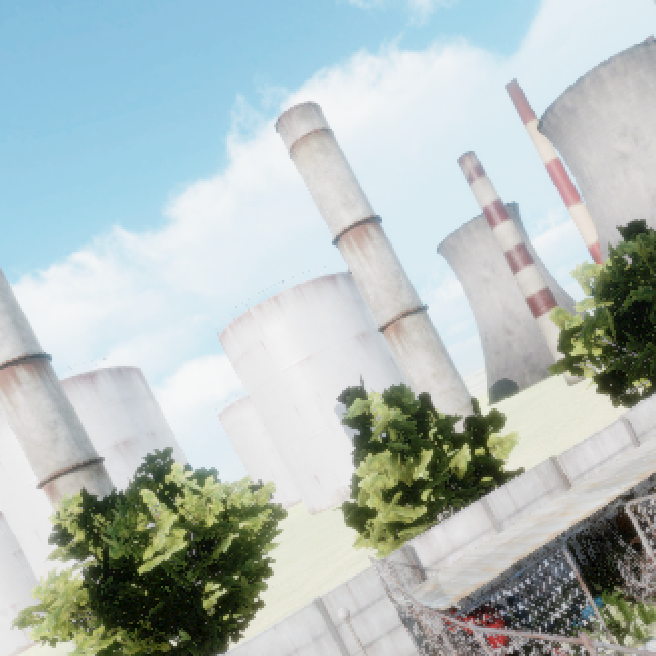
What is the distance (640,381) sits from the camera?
986 inches

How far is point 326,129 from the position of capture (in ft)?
241

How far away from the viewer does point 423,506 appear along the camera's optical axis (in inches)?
792

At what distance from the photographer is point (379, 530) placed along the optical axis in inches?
797

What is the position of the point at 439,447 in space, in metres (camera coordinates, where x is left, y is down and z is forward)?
(-3.85, 4.18, 21.36)

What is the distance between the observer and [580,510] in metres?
14.2

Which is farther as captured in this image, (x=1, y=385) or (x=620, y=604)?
(x=1, y=385)

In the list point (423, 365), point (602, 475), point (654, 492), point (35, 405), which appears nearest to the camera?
point (654, 492)

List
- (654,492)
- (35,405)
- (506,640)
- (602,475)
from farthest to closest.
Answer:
(35,405) → (602,475) → (654,492) → (506,640)

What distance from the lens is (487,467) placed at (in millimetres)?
20512

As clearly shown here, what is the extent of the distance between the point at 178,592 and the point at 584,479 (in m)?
13.5

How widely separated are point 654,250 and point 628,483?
45.2 feet

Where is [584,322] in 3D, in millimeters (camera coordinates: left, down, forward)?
(-10056, -120, 24173)

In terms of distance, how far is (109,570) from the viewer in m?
20.2

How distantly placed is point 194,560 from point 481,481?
9.42 metres

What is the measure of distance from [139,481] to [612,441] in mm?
15247

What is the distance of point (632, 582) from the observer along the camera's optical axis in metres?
15.4

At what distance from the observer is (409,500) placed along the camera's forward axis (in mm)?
19242

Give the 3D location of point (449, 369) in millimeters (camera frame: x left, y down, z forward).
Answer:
(-13228, 4747, 67922)

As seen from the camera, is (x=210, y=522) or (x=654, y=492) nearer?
(x=654, y=492)

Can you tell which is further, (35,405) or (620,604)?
(35,405)

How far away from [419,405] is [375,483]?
12.4 ft

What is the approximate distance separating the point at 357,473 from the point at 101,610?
8439mm
